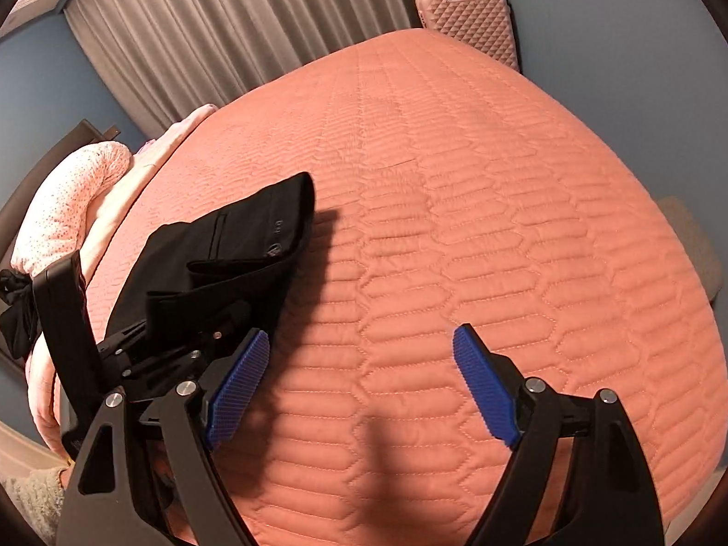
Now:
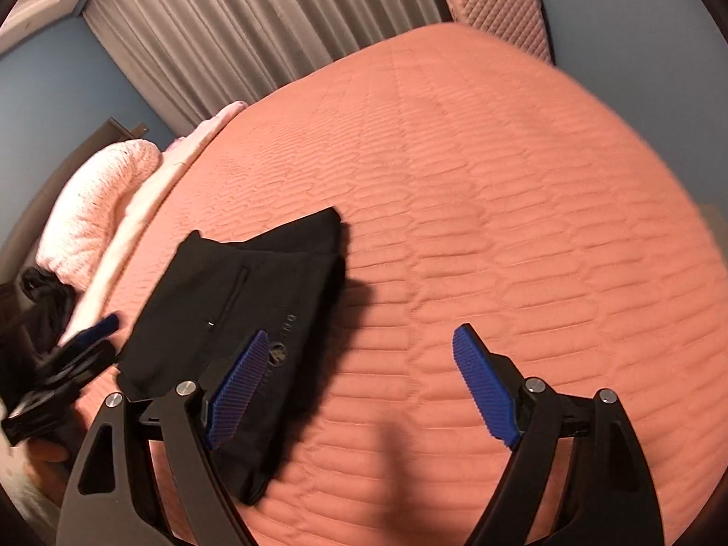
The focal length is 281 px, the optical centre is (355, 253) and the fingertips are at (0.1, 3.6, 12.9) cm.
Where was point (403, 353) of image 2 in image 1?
[352, 326]
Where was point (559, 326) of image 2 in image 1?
[501, 295]
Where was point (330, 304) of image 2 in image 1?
[286, 283]
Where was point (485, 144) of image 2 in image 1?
[437, 139]
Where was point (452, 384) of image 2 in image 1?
[400, 353]
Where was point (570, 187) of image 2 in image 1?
[514, 174]
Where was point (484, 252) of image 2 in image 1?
[429, 233]
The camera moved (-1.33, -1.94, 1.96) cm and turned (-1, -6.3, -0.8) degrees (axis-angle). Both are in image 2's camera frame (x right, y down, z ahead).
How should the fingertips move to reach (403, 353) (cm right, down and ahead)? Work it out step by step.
Same point in image 1: (352, 326)
Lens distortion: too large to triangulate
Estimated depth ≈ 17.7 cm
Right of the camera ≈ 3.2 cm
Down from the camera ≈ 6.7 cm
From the fingertips = (right, down, depth) - fingertips = (3.2, 6.7, 17.7) - (0.1, 3.6, 12.9) = (3.1, 3.1, 4.8) cm
Between the fingers? no
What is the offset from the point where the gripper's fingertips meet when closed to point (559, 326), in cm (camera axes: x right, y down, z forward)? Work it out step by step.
Same point in image 1: (501, 295)
Lens distortion: too large to triangulate
Estimated depth ≈ 14.0 cm
Right of the camera ≈ 13.0 cm
Down from the camera ≈ 4.6 cm
From the fingertips = (right, down, depth) - fingertips = (13.0, 4.6, 14.0) - (0.1, 3.6, 12.9) = (12.9, 1.0, 1.1) cm
Between the fingers? no
